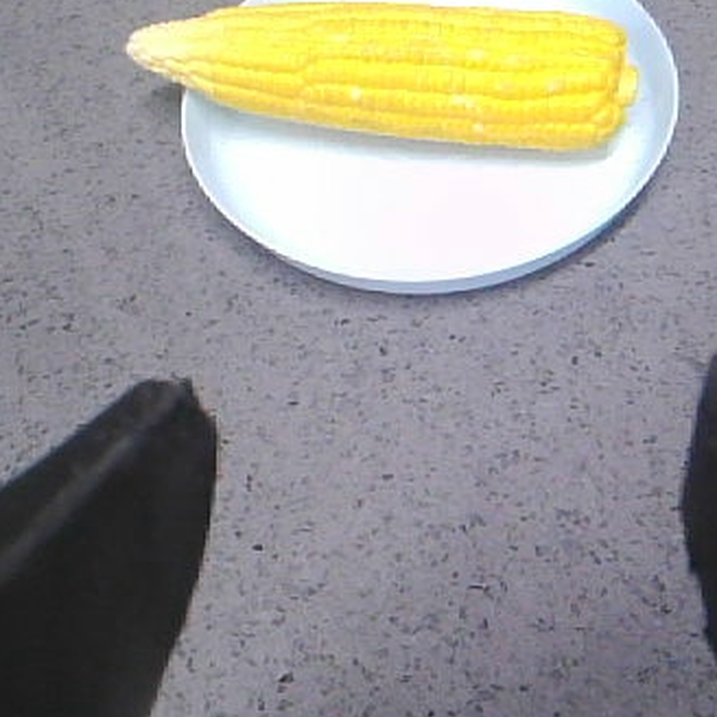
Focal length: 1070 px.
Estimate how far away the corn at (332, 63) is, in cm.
38.6
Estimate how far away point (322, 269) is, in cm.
34.5
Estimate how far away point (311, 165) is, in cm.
39.7
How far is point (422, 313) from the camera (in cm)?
35.6
